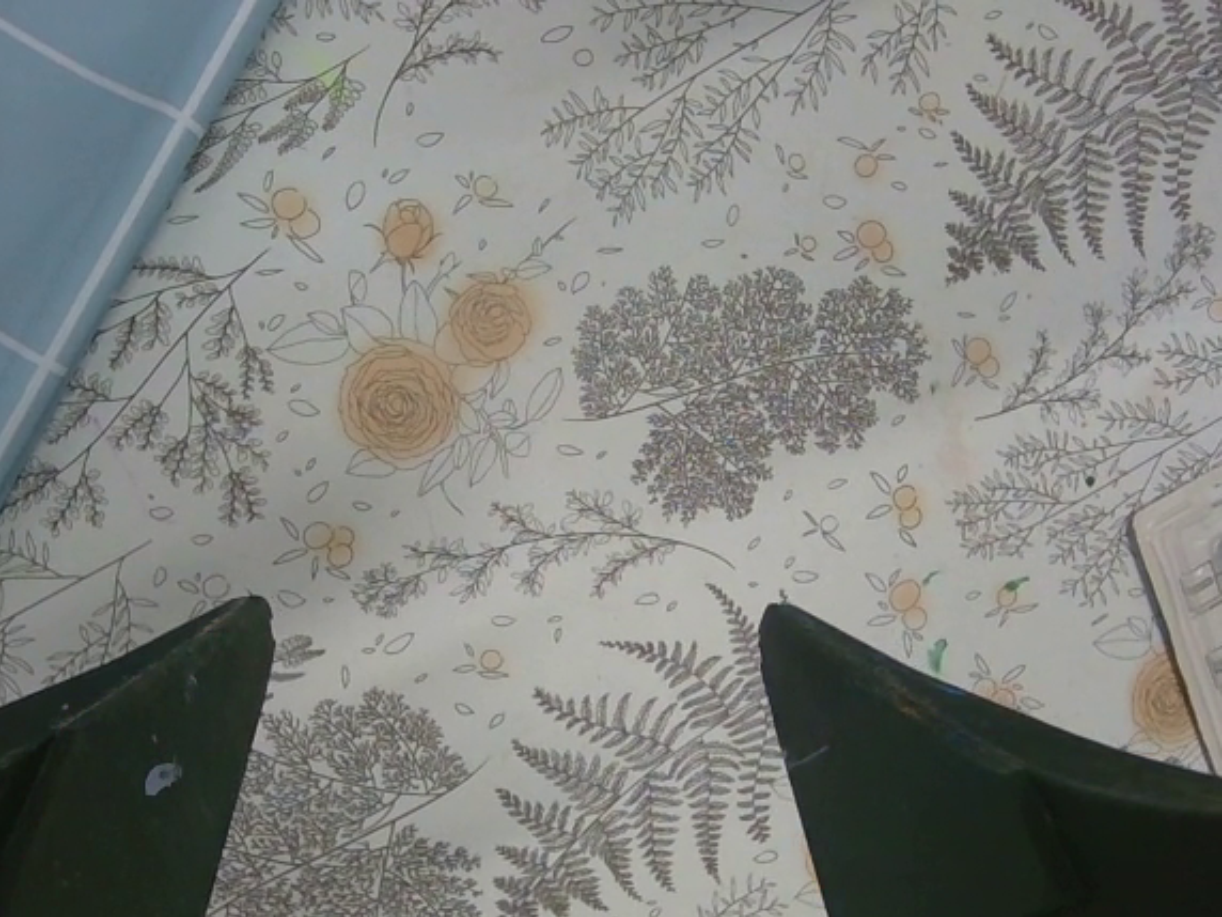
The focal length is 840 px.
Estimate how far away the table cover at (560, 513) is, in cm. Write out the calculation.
True span ≈ 40.4 cm
Endpoints: (5, 513), (1129, 513)
Apparent span = 1129 − 5 = 1124 px
Distance from the camera = focal length × true span / apparent span = 840 × 40.4 / 1124 = 30.2 cm
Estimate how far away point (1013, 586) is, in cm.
31.8
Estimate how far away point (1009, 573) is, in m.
0.317
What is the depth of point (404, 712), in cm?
28.6
